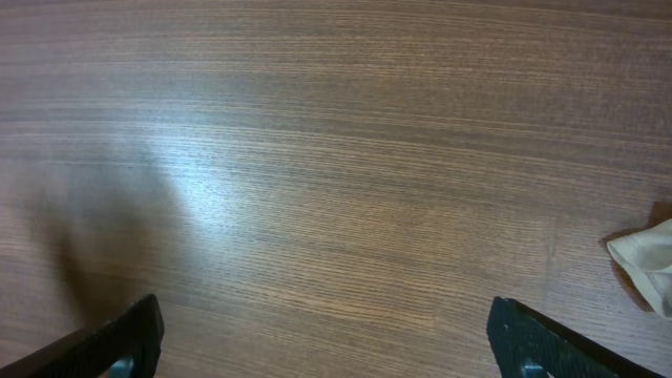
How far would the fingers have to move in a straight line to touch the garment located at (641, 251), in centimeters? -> Approx. 25.5 cm.
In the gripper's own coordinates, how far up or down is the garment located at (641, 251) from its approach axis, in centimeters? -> Down by 6.6 cm.
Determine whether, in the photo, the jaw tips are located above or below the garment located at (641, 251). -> Below.
